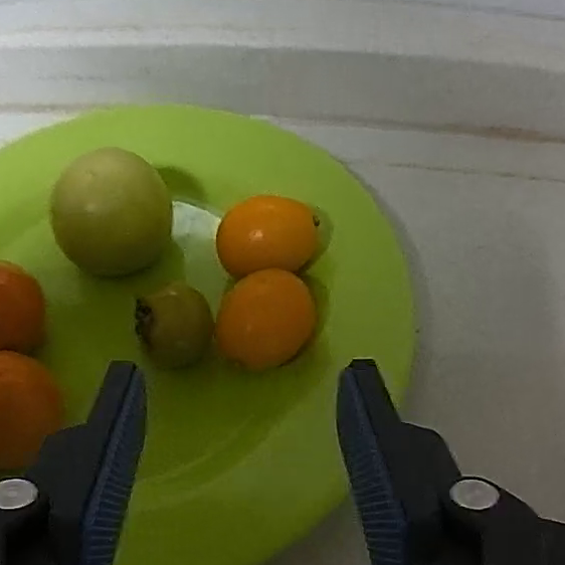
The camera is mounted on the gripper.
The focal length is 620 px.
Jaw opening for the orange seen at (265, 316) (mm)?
35 millimetres
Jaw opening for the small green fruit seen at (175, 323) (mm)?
27 millimetres
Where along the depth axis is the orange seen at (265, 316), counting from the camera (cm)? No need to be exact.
20 centimetres
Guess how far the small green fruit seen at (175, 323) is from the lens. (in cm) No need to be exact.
21 centimetres
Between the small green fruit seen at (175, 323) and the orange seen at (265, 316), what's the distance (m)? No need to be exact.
0.03 metres
